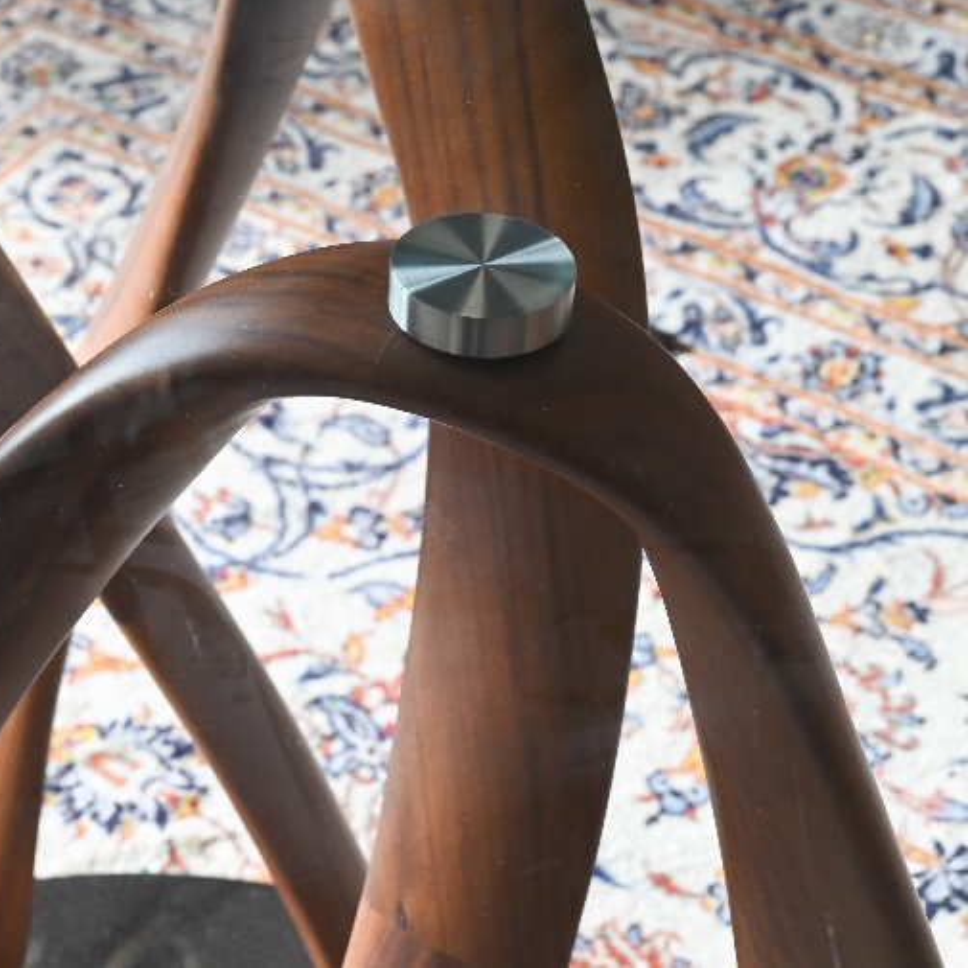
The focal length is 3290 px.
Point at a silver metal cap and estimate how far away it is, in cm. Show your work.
Location: (482, 286)
Opposite edges: (390, 278), (574, 292)
Apparent size = sqrt((574 - 390)^2 + (292 - 278)^2) = 185 px
Real size: about 6.0 cm
Distance from the camera = focal length * real size / apparent size = 3290 * 6.0 / 185 = 106.7 cm
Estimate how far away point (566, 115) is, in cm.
131.5
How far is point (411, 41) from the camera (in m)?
1.360
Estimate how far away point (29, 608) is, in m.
1.120
